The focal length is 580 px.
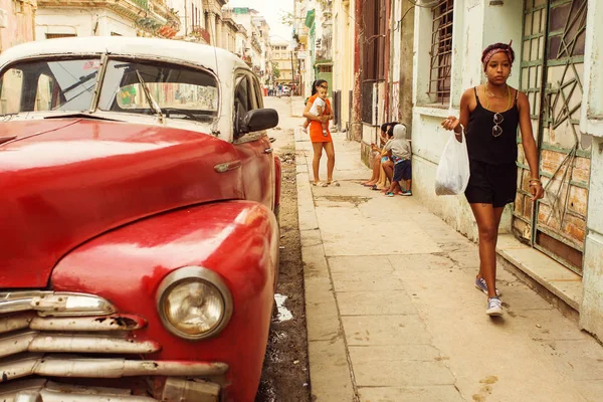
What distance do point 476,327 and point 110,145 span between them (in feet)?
8.56

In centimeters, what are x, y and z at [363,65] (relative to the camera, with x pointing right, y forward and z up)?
(141, 1335, 309)

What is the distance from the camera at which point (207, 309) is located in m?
1.99

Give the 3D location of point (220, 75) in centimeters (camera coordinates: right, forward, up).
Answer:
(-52, 377, 81)

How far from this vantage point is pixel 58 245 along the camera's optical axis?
2141 millimetres

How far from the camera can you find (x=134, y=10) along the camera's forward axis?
27.0 metres

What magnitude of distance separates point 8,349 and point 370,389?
1838mm

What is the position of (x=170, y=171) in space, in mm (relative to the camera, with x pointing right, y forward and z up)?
(-610, 2719, 138)

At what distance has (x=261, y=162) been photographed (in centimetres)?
443

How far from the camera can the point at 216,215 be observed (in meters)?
2.60

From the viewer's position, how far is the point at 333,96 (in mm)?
23453

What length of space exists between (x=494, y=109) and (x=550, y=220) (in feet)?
4.43

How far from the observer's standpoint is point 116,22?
84.3 ft

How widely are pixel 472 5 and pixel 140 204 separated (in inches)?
180

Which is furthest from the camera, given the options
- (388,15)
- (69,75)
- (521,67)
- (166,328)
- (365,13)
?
(365,13)

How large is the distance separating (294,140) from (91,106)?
16.0 meters

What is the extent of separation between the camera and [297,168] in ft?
39.2

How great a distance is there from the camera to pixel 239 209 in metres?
2.76

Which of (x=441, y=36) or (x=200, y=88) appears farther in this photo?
(x=441, y=36)

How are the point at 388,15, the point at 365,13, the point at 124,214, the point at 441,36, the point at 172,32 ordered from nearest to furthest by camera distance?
the point at 124,214 < the point at 441,36 < the point at 388,15 < the point at 365,13 < the point at 172,32

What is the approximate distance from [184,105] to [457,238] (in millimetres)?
3534

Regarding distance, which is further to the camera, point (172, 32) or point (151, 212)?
point (172, 32)

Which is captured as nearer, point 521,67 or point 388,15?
point 521,67
